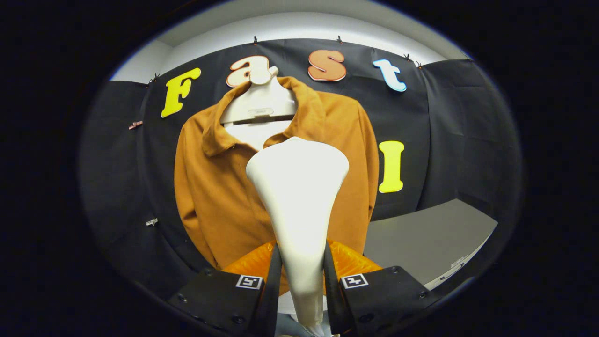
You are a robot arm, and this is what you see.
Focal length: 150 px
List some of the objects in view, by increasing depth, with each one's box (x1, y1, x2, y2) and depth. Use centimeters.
white mannequin: [220, 66, 297, 151], 23.8 cm
yellow letter: [379, 141, 404, 193], 72.8 cm

